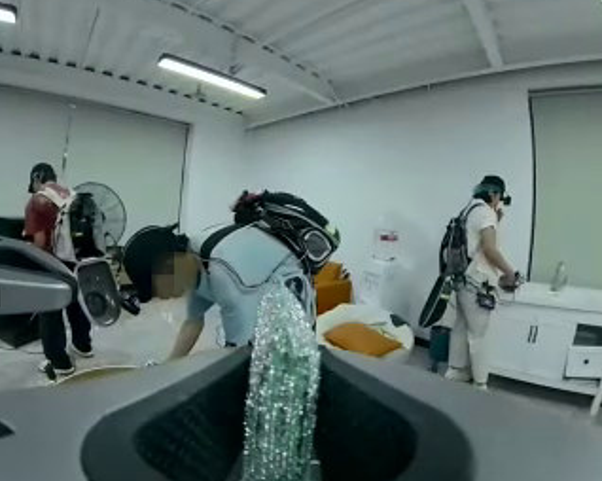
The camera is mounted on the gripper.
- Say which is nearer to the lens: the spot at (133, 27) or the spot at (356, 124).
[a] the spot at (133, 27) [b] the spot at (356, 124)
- a
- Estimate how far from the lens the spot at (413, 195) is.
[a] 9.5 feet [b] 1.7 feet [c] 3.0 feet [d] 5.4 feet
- a
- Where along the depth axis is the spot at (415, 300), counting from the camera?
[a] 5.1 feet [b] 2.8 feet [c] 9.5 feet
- c
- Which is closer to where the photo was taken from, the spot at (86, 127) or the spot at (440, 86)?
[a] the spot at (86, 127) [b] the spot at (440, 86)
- b
